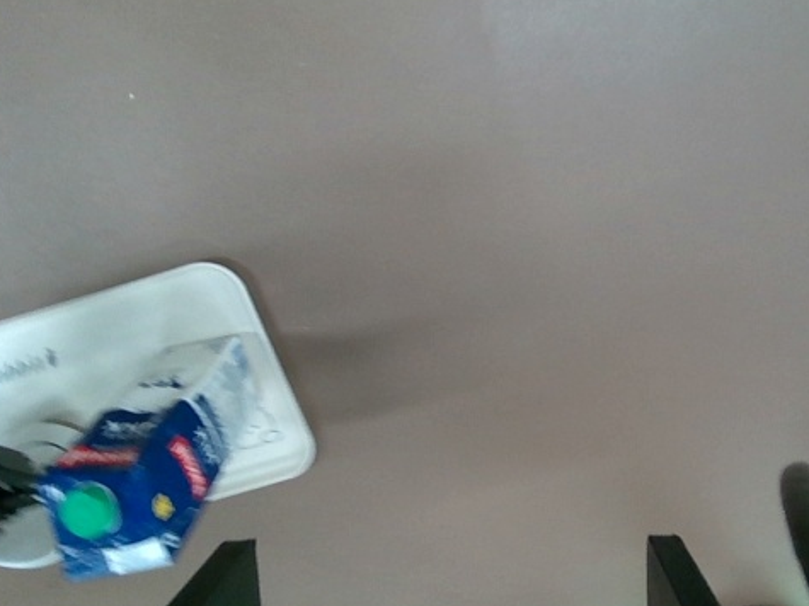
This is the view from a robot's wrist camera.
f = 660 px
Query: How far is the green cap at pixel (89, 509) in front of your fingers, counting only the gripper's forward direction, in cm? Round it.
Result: 23 cm
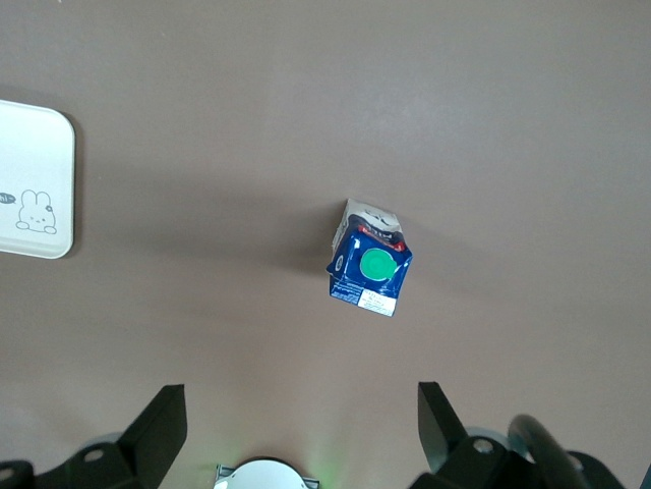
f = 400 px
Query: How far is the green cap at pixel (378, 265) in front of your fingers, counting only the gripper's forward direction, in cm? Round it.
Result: 24 cm
